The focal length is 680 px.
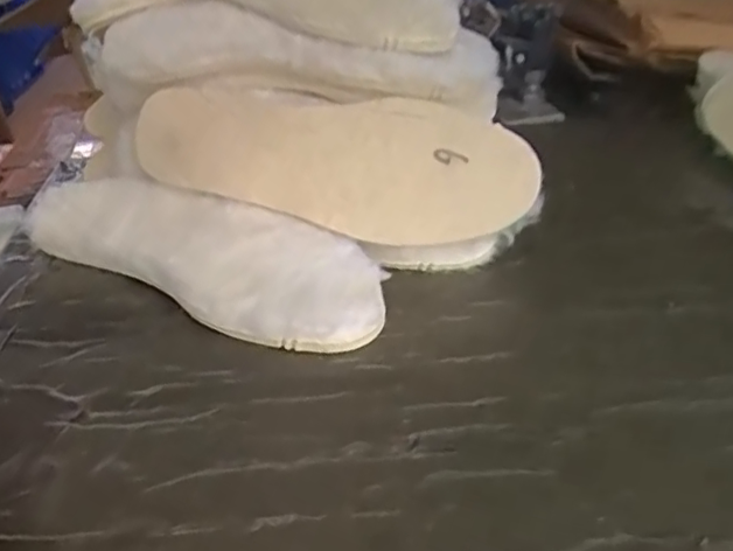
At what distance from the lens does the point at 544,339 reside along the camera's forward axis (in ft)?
1.310

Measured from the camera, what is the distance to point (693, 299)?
0.420 m

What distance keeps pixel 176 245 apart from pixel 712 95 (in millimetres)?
492

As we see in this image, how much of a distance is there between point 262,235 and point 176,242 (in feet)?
0.175

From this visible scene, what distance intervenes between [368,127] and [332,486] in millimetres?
229

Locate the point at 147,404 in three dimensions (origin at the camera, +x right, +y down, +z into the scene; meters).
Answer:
(-0.114, 0.067, 0.351)

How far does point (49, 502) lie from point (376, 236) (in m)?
0.237

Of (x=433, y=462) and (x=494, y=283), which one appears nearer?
(x=433, y=462)

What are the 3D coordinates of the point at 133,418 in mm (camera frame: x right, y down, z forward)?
(-118, 73, 343)

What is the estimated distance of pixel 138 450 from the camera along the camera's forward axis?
12.78 inches

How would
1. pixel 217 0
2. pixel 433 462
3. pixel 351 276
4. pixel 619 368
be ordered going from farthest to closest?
pixel 217 0
pixel 351 276
pixel 619 368
pixel 433 462

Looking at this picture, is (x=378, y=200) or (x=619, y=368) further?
(x=378, y=200)

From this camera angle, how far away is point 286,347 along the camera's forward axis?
1.273ft

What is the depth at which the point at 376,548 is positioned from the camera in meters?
0.280

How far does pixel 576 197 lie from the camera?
20.63 inches

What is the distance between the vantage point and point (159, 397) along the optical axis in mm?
355

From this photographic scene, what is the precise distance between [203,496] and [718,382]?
26.9cm

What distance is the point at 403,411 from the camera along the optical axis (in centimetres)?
34.5

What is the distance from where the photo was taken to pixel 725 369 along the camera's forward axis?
367mm

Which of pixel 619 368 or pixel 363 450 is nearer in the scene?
pixel 363 450

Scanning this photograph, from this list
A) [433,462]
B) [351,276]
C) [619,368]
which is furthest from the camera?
[351,276]

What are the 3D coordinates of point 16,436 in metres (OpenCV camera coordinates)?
(-0.172, 0.079, 0.332)

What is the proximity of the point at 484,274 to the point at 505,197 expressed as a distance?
0.053 metres
